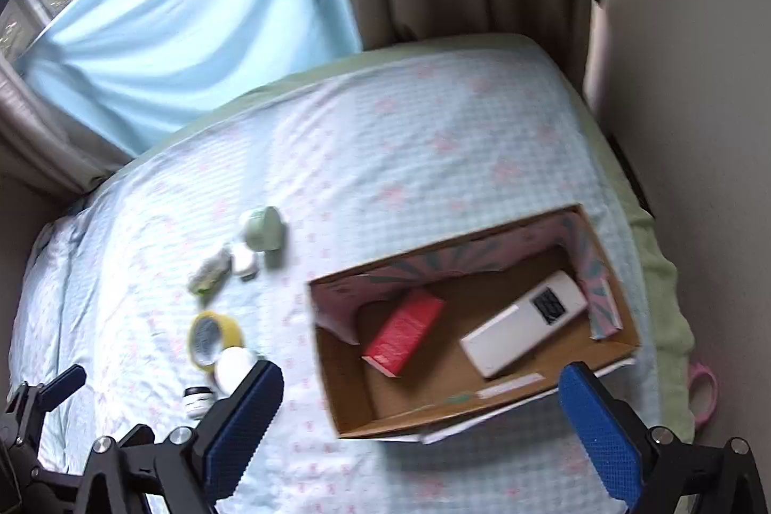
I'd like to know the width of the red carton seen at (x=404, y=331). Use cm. 5
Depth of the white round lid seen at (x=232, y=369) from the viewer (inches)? 15
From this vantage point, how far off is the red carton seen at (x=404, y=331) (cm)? 38
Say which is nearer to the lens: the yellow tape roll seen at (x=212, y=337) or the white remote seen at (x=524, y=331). white remote
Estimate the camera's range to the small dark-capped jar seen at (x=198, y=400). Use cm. 39
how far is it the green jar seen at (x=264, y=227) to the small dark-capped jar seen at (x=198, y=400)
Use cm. 29
